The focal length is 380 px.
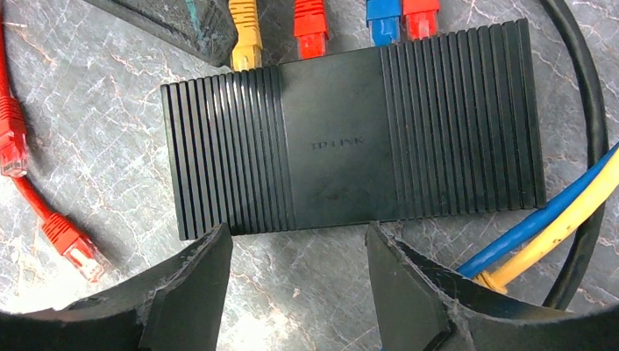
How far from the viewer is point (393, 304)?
0.358ft

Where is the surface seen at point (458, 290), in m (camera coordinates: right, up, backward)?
(0.033, -0.026, -0.083)

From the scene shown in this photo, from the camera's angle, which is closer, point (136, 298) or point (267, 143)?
point (136, 298)

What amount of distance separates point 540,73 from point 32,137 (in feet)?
0.828

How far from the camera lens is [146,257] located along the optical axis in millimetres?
188

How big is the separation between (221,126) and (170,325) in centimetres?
9.1

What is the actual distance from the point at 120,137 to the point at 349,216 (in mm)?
128

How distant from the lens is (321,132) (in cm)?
14.6

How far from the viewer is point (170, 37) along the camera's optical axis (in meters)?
0.119

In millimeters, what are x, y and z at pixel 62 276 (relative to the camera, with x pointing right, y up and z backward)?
(-132, -54, -197)

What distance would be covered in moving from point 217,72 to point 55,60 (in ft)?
0.316

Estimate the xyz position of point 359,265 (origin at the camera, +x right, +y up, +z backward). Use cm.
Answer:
(2.2, -4.0, -16.8)

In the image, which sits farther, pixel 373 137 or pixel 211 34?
pixel 373 137

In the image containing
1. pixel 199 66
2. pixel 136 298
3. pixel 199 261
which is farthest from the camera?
pixel 199 66

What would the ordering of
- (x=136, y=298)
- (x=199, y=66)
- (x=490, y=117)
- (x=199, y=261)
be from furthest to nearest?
(x=199, y=66) > (x=490, y=117) > (x=199, y=261) > (x=136, y=298)

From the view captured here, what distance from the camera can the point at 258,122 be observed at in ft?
0.493

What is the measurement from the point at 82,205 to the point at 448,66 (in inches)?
7.39

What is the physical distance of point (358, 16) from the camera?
0.569 ft

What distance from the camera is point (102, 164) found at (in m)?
0.195

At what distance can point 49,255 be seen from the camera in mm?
199

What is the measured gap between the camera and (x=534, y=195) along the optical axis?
5.29 inches

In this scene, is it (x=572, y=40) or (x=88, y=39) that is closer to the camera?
(x=572, y=40)
